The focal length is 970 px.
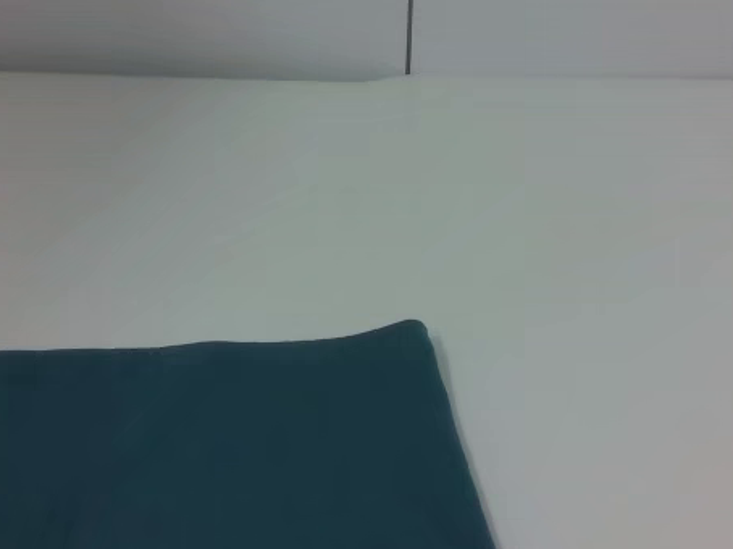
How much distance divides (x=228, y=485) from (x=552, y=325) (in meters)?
0.193

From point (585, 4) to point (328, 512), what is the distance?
1.632ft

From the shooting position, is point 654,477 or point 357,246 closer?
point 654,477

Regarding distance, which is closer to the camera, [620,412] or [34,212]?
[620,412]

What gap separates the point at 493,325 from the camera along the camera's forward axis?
1.638 ft

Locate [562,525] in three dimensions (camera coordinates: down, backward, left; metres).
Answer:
(0.096, -0.380, -0.075)

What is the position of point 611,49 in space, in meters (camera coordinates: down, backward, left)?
(-0.173, -0.763, -0.188)

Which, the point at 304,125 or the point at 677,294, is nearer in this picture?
the point at 677,294

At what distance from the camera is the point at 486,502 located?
0.389m

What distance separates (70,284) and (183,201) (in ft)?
0.365

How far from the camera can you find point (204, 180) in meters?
0.642

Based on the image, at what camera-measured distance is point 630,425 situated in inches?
17.03

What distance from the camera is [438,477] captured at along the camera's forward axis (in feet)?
1.313

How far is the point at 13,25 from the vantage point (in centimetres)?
76.6

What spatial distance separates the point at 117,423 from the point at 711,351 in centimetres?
28.1

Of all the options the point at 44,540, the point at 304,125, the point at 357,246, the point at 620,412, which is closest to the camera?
the point at 44,540

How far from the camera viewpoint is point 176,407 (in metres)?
0.438

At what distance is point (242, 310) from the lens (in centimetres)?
50.9

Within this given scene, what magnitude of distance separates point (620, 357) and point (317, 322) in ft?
0.492

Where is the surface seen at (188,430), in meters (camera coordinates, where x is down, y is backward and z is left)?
(0.068, -0.425, 0.078)

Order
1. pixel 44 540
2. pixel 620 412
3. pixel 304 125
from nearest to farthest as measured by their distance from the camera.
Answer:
pixel 44 540
pixel 620 412
pixel 304 125

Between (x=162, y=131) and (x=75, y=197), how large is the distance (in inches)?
4.38

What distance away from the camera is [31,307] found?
51.1 cm
